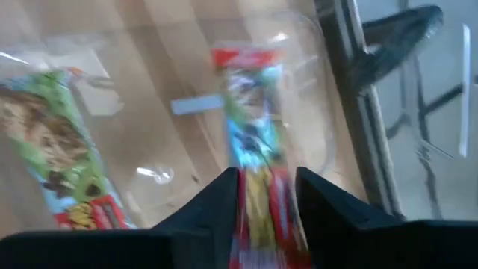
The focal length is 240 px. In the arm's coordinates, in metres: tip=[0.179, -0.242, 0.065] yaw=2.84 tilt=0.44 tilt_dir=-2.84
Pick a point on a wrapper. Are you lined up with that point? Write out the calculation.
Wrapper: pixel (42, 122)
Going straight down, the gripper lands at: (219, 149)
Offset right in the picture ≈ -0.104 m
Offset up in the picture ≈ 0.023 m
Picture right, in the arm's axes = (cos(yaw), sin(yaw)) = (cos(2.84), sin(2.84)) = (-0.955, 0.297)
Picture up, in the arm's axes = (-sin(yaw), cos(yaw)) = (-0.297, -0.955)
Move = offset right · picture right + offset up · picture up = -0.104 · (-0.955, 0.297) + 0.023 · (-0.297, -0.955) = (0.092, -0.053) m
New position = tip + move = (0.179, -0.242) + (0.092, -0.053) = (0.271, -0.295) m
Distance to move = √(0.092² + (-0.053)²) = 0.106 m
Lined up (within 0.02 m)? 0.106 ≥ 0.02, so no
